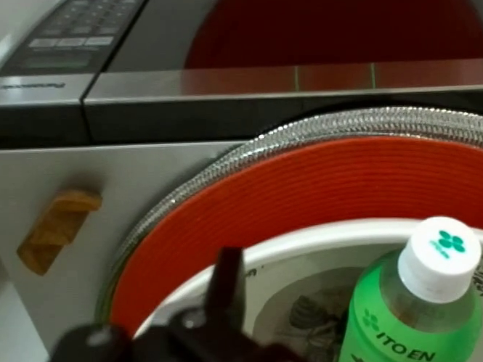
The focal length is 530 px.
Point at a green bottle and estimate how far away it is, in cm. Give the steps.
Position in the image: (415, 306)
Endpoints: (353, 293), (481, 321)
Apparent size = sqrt((481 - 353)^2 + (321 - 293)^2) = 131 px
Actual size ≈ 6.2 cm
Distance from the camera = focal length * actual size / apparent size = 530 * 6.2 / 131 = 25.1 cm
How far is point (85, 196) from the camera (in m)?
0.324
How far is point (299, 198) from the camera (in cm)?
31.9
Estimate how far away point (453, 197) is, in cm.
32.0
